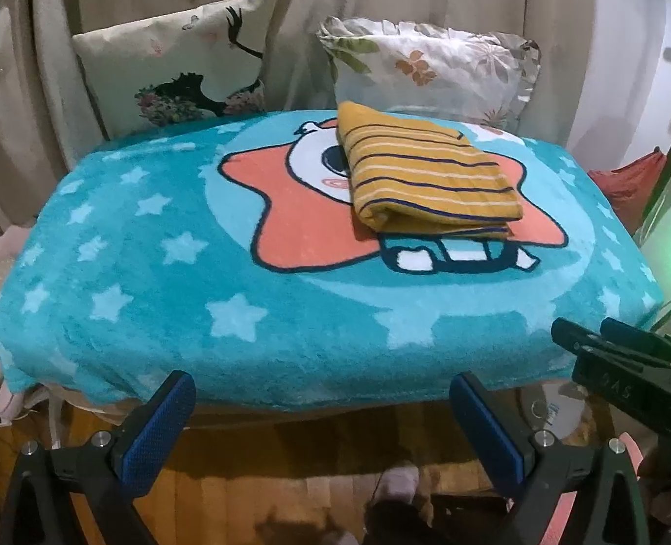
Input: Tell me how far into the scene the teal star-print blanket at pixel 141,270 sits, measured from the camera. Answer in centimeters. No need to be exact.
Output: I'd say 29 cm.
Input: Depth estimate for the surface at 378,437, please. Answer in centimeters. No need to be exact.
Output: I'd estimate 85 cm.
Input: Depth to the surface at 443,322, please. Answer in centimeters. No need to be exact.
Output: The depth is 27 cm.
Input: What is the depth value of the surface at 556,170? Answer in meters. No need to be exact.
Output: Its depth is about 0.49 m.
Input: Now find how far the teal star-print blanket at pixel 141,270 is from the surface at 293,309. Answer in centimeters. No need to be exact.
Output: 18 cm
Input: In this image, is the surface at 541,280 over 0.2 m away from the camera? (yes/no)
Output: yes
